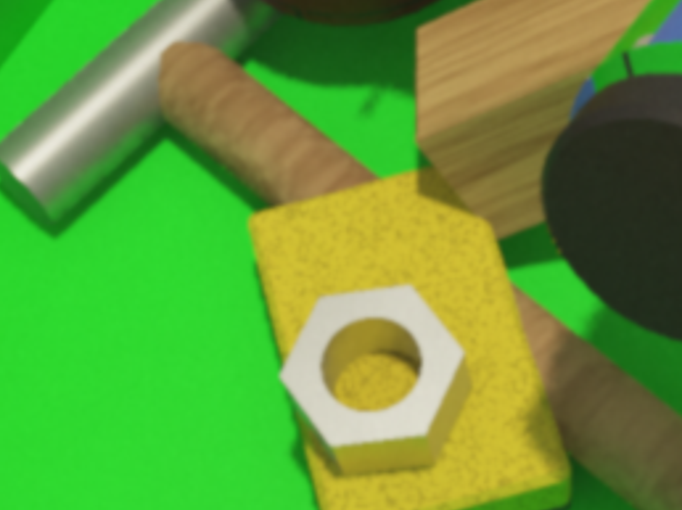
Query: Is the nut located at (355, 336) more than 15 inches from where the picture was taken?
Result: Yes
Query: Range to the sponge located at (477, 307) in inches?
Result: About 20.1 inches
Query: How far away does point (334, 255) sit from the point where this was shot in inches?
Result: About 20.5 inches
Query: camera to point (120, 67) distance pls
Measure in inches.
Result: About 21.8 inches
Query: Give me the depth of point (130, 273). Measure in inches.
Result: About 21.8 inches
